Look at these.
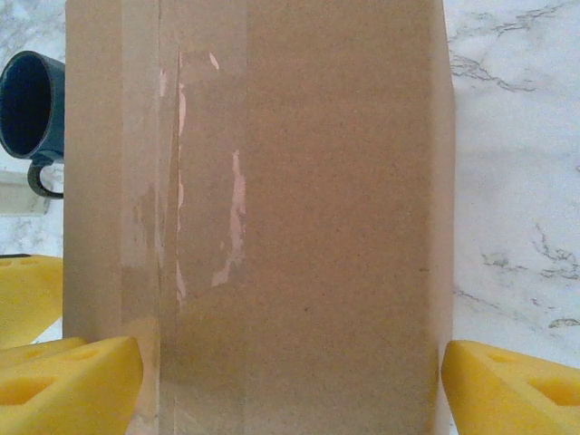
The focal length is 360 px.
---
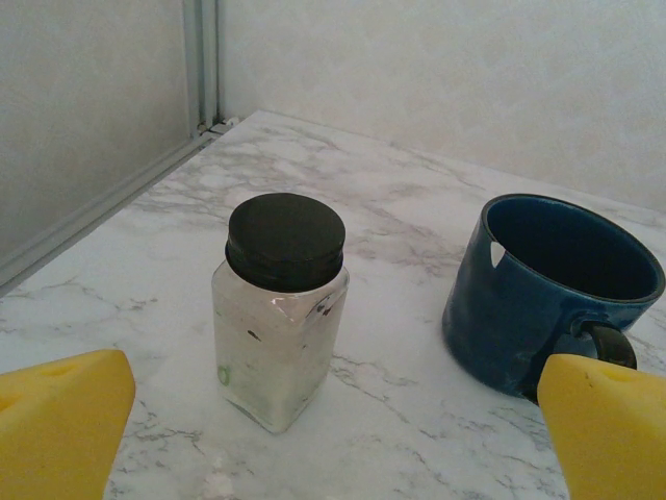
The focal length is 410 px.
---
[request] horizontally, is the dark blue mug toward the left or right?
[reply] right
